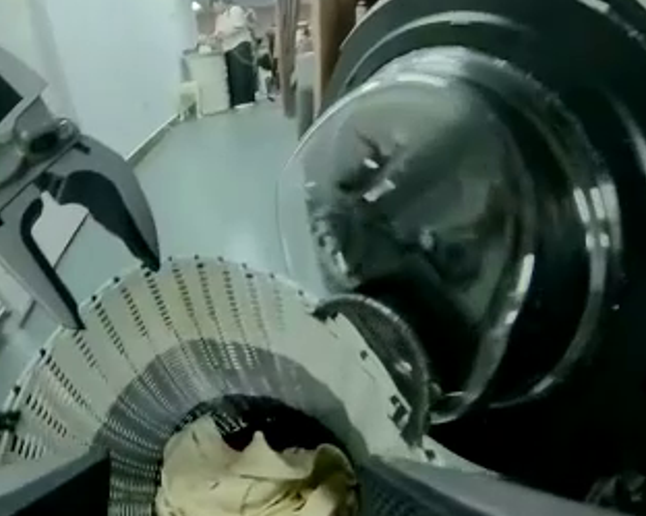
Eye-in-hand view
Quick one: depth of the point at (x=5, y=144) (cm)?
Approximately 12.2cm.
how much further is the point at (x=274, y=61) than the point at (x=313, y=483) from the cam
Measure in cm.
Approximately 336.2cm.
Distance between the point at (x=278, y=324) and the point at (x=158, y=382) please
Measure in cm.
Approximately 22.8cm.
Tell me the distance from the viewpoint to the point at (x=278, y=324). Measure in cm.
Approximately 35.1cm.
